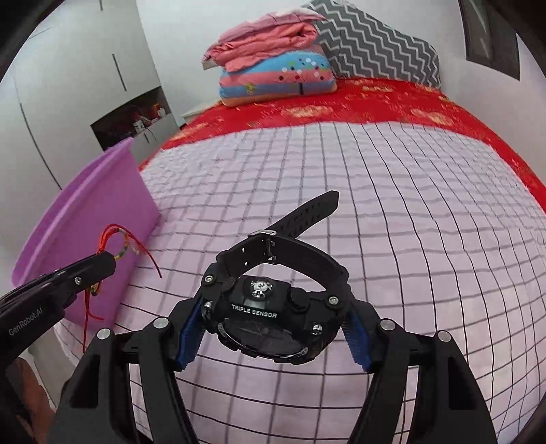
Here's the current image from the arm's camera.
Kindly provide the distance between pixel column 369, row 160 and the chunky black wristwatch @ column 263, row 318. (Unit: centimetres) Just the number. 45.4
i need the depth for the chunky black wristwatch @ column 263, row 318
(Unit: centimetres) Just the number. 8.1
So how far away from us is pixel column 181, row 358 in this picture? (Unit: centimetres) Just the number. 6.4
